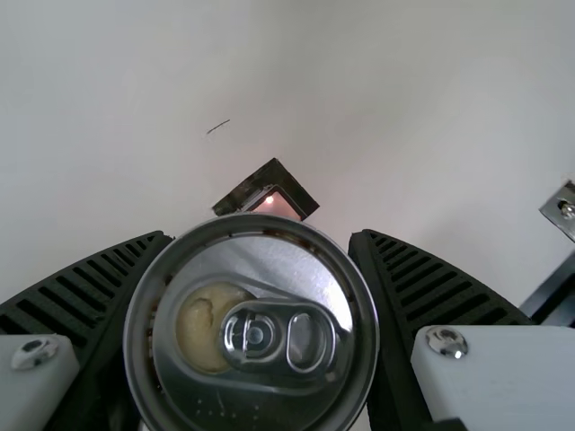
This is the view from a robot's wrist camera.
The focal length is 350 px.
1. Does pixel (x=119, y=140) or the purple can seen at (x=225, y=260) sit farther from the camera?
pixel (x=119, y=140)
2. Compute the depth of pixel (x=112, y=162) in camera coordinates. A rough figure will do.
31 cm
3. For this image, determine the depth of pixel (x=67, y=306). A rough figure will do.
8 cm
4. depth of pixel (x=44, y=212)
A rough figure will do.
30 cm
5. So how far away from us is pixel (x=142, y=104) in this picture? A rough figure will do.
32 cm
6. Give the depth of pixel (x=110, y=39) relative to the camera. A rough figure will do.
34 cm
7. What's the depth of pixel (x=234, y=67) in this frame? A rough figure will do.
32 cm
